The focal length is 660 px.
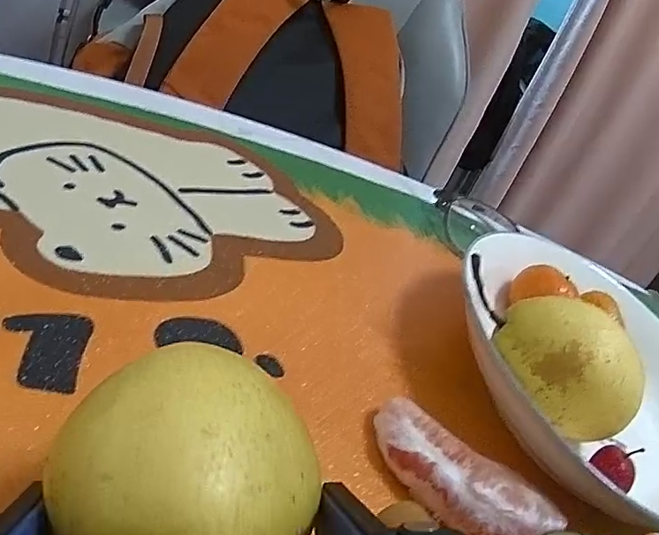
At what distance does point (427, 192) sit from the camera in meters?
0.489

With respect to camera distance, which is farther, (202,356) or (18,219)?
(18,219)

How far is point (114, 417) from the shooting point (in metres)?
0.121

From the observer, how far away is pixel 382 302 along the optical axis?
1.121 ft

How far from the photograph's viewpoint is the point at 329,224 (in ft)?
1.256

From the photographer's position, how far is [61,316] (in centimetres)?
23.8

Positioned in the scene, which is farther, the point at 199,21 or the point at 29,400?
the point at 199,21

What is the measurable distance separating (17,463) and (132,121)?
10.21 inches

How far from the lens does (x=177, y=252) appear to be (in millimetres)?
300

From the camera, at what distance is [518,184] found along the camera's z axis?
1745mm

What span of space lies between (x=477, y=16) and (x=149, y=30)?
1.076m

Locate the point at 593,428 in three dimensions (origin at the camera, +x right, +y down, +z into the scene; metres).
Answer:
(0.122, 0.068, 0.275)

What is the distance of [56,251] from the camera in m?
0.265

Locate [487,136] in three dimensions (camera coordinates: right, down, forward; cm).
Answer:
(44.2, -36.2, 175.7)

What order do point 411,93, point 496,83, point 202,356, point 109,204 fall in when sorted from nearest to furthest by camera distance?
1. point 202,356
2. point 109,204
3. point 411,93
4. point 496,83

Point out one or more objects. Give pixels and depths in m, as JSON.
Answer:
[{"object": "backpack", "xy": [257, 48], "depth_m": 0.658}, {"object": "yellow pear", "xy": [182, 480], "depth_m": 0.113}]

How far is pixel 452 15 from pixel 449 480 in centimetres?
66.5

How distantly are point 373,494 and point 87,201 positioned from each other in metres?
0.192
